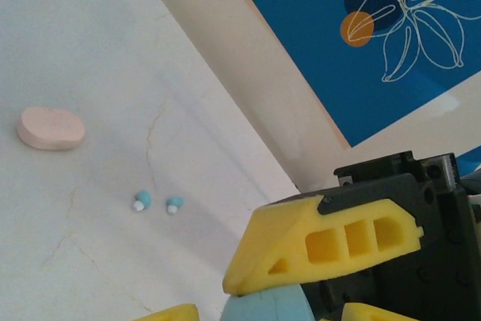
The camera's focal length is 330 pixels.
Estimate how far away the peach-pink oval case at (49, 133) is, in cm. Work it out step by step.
Real size ≈ 4.5 cm
Endpoints: (48, 150), (53, 109)
Size in pixels = √((53 − 48)² + (150 − 109)²) = 41 px
Distance from the camera = focal length × real size / size in pixels = 330 × 4.5 / 41 = 36.2 cm
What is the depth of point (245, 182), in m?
0.577
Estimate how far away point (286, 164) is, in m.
0.784
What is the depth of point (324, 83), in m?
0.670
